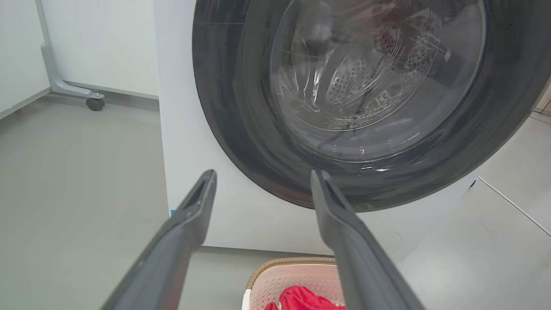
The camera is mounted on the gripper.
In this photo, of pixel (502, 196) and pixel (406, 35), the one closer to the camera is pixel (406, 35).
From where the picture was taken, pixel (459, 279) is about 26.9 inches away.
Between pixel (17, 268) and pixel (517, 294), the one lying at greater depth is pixel (517, 294).
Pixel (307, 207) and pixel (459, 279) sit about 23.5 inches from each other.
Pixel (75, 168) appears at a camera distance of 27.3 inches.
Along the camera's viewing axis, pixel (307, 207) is 17.6 inches out.
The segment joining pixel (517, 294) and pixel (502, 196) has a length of 25.2 inches.
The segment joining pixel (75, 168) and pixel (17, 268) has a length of 13.4 inches.
